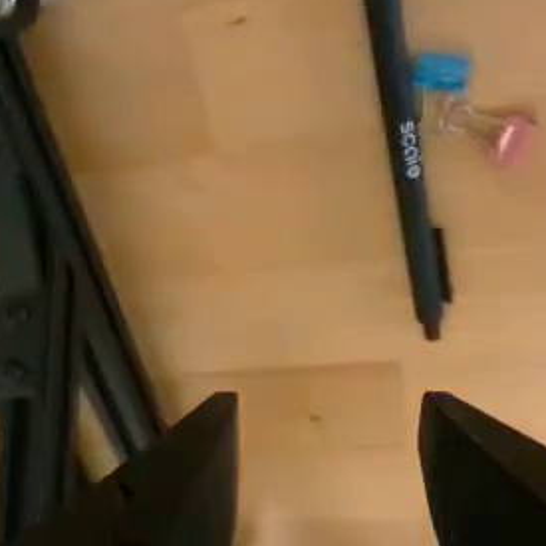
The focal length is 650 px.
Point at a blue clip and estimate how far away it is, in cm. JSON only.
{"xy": [441, 70], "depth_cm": 17.1}
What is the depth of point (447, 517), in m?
0.091
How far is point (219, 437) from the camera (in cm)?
8.6
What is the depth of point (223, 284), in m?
0.219
